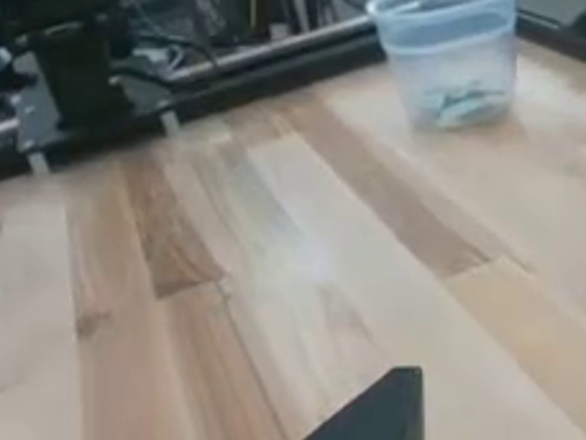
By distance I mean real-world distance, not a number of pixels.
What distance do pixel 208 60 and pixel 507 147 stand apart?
1.210 feet

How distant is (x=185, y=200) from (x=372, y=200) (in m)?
0.142

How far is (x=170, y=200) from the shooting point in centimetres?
59.4

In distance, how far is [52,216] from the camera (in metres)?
0.626

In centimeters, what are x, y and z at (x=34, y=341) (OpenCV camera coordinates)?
(-13.4, 6.5, 46.7)

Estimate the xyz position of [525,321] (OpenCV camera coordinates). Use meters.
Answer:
(0.104, 0.045, 0.358)

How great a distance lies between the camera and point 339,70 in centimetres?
76.3

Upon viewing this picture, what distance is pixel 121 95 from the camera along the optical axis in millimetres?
723

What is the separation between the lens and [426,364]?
0.352m

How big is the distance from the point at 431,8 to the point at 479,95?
7.8 cm

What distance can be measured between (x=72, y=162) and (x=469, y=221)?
38.6cm

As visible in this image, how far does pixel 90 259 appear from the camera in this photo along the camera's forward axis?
1.776ft

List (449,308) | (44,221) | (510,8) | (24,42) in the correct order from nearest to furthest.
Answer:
(449,308) < (510,8) < (44,221) < (24,42)

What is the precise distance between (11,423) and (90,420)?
0.042 metres

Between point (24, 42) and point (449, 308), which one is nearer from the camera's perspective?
point (449, 308)

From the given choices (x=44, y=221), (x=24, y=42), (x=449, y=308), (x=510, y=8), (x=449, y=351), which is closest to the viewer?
(x=449, y=351)

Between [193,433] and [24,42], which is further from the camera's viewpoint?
[24,42]

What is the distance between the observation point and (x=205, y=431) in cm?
35.6

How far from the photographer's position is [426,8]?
60.0 centimetres

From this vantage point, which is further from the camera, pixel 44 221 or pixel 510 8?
pixel 44 221

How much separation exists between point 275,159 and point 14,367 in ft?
0.791

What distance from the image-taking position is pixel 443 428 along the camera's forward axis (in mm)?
313

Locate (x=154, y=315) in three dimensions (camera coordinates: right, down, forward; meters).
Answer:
(-0.071, 0.051, 0.456)
